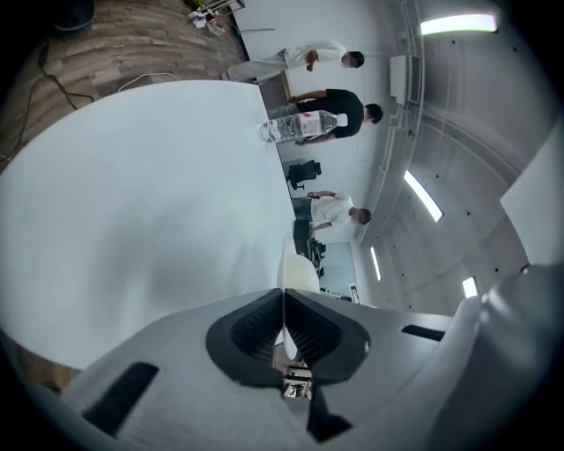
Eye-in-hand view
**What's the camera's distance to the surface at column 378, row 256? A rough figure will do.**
The photo places the surface at column 378, row 256 at a depth of 4.4 m.

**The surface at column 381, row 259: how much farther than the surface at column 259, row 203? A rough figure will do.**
Along the optical axis, the surface at column 381, row 259 lies beyond the surface at column 259, row 203 by 4.0 m.

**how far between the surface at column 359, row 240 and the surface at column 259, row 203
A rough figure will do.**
The vector from the surface at column 359, row 240 to the surface at column 259, row 203 has a length of 5.8 m.

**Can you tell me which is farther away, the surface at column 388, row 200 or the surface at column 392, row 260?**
Of the surface at column 388, row 200 and the surface at column 392, row 260, the more distant from the viewpoint is the surface at column 392, row 260.

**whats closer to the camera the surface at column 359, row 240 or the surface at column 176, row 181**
In the depth comparison of the surface at column 359, row 240 and the surface at column 176, row 181, the closer one is the surface at column 176, row 181.

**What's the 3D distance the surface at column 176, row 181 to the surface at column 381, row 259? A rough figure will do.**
The distance of the surface at column 176, row 181 from the surface at column 381, row 259 is about 5.8 m.

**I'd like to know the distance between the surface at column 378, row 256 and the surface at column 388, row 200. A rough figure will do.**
As the crow flies, the surface at column 378, row 256 to the surface at column 388, row 200 is 2.3 m.

